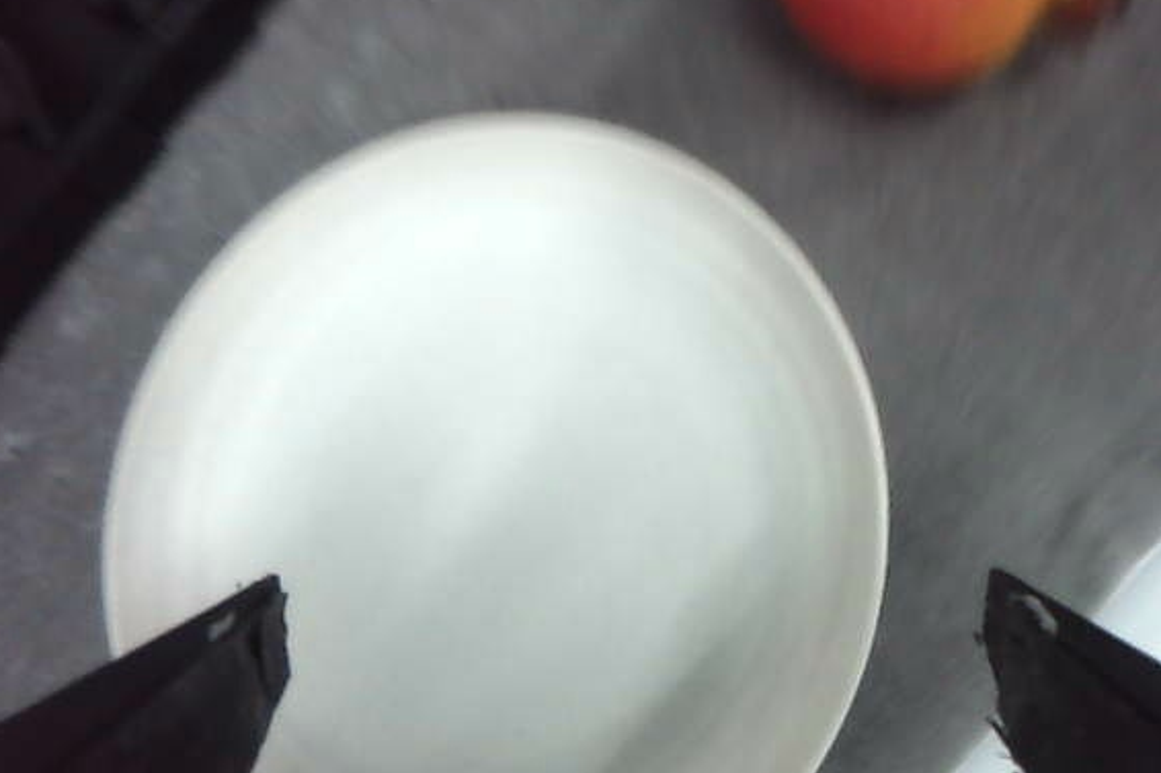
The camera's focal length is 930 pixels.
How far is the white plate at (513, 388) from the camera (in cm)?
24.4
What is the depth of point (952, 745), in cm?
21.9
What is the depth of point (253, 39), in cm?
30.6
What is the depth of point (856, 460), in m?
0.220
